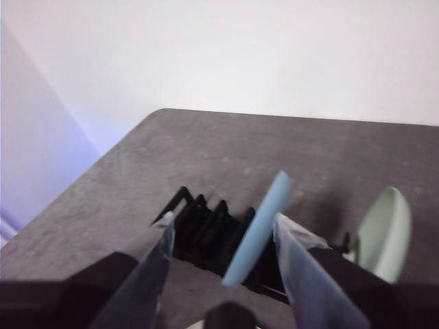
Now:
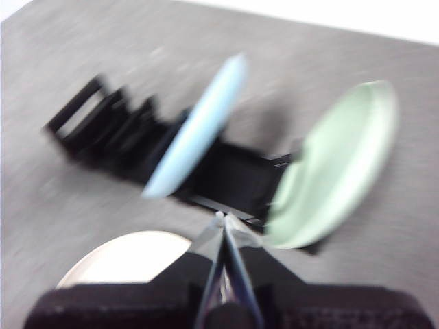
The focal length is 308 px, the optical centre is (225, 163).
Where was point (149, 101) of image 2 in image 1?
[222, 203]
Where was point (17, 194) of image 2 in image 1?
hidden
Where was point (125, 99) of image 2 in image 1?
[205, 200]
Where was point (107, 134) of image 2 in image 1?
[192, 230]
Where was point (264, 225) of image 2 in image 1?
hidden
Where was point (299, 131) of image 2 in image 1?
[352, 220]
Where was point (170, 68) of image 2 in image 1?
[238, 170]
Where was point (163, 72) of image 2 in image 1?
[233, 175]
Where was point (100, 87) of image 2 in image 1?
[187, 194]
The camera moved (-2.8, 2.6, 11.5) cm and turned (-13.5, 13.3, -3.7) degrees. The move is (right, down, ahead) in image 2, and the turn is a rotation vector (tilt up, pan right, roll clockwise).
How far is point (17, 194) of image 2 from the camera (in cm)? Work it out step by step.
Match in image 1: hidden, so can't triangulate
Depth ≈ 46.2 cm
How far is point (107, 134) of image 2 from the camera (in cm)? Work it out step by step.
Match in image 1: (192, 230)
Lens distortion: small
Without the rotation = (192, 230) rotated by (13.5, -13.3, 3.7) degrees = (116, 153)
Shift in y = 153 - 134 = 19 px
Pixels from centre = 153 - 163 = -10 px
Depth = (focal length * move down - pixels from centre * move ahead) / shift = (308 * 2.6 - (-10) * 11.5) / 19 = (800.8 - (-115)) / 19 = 915.8 / 19 = 48.2 cm
